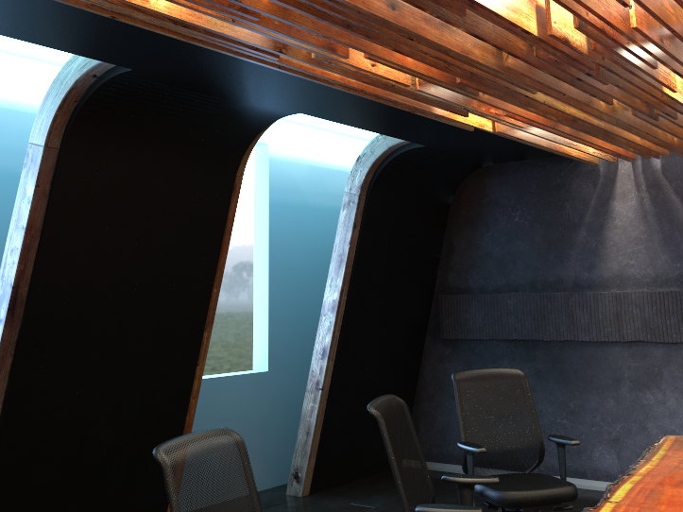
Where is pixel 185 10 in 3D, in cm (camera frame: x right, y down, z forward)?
(-69, -107, 353)

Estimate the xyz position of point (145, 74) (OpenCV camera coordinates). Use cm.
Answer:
(-116, -107, 482)

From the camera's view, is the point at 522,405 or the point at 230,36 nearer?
the point at 230,36

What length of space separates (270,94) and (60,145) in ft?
4.44

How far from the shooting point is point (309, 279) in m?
8.91

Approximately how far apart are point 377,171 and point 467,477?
369 cm

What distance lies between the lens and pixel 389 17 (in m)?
3.57

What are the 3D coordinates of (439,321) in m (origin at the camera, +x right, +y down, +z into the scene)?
(1.03, 0.67, 9.02)

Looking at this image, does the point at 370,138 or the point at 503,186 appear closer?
the point at 503,186

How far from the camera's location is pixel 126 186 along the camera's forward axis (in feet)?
18.2

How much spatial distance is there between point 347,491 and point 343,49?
512 centimetres

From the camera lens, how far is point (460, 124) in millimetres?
5945

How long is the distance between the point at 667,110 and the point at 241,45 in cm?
318

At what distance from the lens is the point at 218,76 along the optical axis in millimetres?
4912

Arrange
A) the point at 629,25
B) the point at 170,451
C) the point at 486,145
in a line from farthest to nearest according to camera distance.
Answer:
the point at 486,145, the point at 629,25, the point at 170,451

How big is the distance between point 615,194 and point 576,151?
0.78 metres

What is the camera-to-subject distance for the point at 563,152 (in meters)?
7.13

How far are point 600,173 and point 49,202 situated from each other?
17.0ft

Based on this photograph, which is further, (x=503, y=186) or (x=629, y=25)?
(x=503, y=186)

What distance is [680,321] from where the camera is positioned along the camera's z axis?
7.54 metres

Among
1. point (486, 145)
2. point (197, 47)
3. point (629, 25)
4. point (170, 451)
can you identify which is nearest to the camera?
point (170, 451)

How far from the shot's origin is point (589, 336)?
8030mm

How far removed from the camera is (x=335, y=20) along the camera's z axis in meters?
3.60
